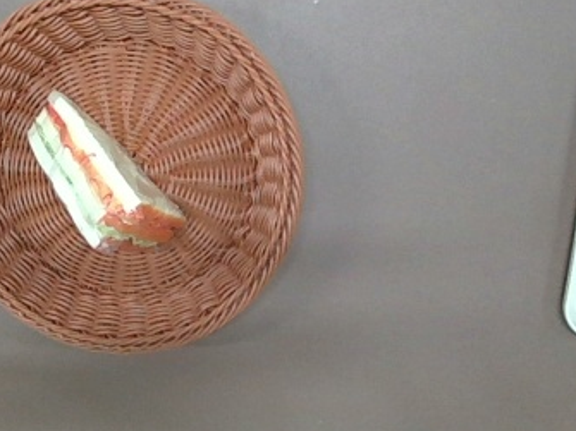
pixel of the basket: x=227, y=260
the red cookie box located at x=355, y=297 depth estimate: No red cookie box visible
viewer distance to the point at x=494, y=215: 61.4 cm
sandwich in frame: Y
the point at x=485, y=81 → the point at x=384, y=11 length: 10.5 cm
